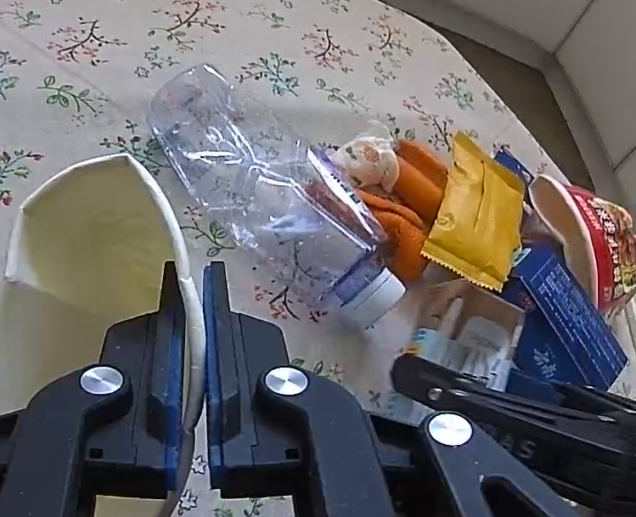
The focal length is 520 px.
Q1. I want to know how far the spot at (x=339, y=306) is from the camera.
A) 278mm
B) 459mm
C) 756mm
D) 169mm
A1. A

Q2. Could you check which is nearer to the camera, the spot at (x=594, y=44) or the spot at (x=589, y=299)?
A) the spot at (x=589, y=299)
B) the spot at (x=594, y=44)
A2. A

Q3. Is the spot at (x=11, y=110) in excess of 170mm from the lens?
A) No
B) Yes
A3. B

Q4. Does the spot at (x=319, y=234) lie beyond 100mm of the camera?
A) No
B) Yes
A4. B

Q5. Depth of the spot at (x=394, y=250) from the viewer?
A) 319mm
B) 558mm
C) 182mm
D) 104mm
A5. A

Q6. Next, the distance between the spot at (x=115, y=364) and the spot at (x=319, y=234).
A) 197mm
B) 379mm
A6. A

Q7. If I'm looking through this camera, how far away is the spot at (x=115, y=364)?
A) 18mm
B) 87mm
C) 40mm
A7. B

